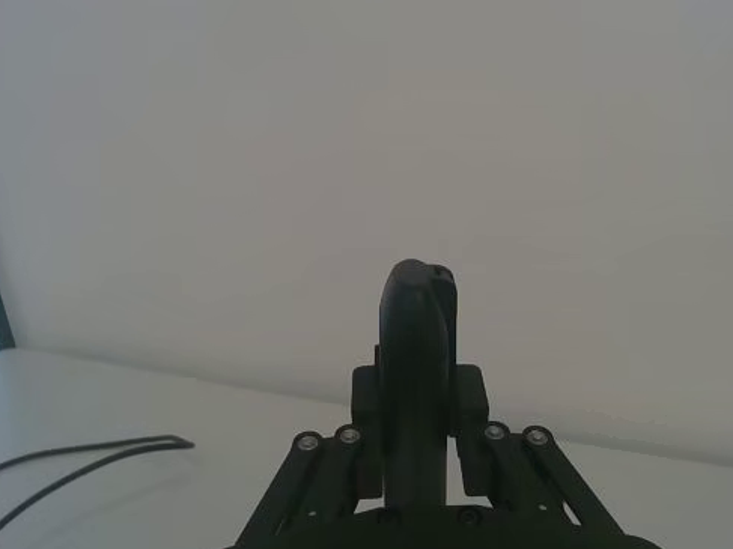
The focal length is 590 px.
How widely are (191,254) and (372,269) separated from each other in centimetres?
19.9

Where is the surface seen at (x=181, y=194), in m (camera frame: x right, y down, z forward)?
(-0.182, -0.079, 0.590)

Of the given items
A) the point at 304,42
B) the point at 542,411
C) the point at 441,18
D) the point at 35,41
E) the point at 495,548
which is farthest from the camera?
the point at 35,41

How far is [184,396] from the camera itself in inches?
24.29

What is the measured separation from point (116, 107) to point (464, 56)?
347mm

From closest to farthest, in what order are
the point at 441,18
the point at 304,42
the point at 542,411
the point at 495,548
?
the point at 495,548
the point at 441,18
the point at 304,42
the point at 542,411

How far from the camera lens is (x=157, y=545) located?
429 mm

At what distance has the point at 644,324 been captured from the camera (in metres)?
0.46

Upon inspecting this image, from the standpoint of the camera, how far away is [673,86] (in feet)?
1.30

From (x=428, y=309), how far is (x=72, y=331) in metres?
0.69

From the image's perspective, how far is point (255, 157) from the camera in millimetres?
542

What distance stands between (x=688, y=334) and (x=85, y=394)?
1.916ft

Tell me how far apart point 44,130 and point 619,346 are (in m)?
0.60

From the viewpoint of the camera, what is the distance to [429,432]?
0.513 feet

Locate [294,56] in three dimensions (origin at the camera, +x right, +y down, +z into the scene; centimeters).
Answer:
(-6.0, -18.3, 49.2)

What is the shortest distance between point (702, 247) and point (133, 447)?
50.5cm

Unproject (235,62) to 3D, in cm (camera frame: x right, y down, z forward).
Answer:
(-11.4, -18.5, 51.5)

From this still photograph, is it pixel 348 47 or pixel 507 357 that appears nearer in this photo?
pixel 348 47

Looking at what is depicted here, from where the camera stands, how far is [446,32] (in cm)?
43.9

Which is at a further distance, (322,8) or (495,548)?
(322,8)

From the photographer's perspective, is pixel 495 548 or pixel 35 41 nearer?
pixel 495 548

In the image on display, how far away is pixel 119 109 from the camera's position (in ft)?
1.90

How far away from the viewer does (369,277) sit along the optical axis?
1.783ft
